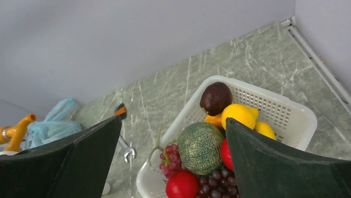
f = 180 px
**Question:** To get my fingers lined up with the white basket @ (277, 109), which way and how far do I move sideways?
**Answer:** 22 centimetres to the right

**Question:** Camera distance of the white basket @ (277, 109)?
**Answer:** ~39 centimetres

